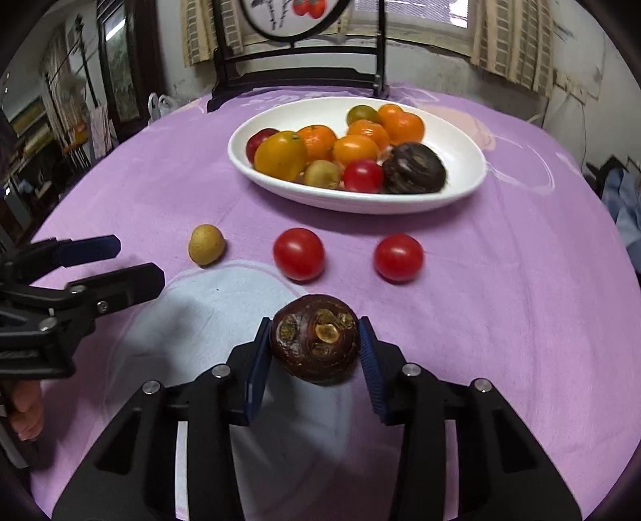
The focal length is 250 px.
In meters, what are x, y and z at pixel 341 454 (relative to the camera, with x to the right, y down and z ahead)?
(0.011, 0.088, 0.087)

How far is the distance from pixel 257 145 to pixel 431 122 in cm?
22.0

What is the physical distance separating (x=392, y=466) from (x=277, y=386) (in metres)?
0.070

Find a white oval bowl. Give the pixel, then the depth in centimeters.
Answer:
(469,152), 20.1 centimeters

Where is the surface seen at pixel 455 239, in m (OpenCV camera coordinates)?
(0.102, -0.017, 0.163)

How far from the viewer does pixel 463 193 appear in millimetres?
142

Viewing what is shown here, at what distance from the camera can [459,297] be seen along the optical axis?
5.25 inches

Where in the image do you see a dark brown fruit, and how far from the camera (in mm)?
[315,338], 103 mm

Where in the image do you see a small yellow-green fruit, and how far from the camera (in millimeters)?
[206,245], 147 millimeters

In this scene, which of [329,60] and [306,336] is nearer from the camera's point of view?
[306,336]

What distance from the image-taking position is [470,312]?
0.126 m

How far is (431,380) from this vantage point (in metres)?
0.068

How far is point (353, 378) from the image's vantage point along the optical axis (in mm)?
111

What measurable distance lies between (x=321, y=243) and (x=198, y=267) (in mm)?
88

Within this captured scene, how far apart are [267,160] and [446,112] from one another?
339 mm

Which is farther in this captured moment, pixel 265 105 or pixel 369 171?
pixel 265 105

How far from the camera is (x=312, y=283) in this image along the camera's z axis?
0.146 m

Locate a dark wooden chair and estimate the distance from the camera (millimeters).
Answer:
(290, 78), 388 millimeters

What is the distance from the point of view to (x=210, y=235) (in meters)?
0.149

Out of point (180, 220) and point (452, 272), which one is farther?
point (180, 220)

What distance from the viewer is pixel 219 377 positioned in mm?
71
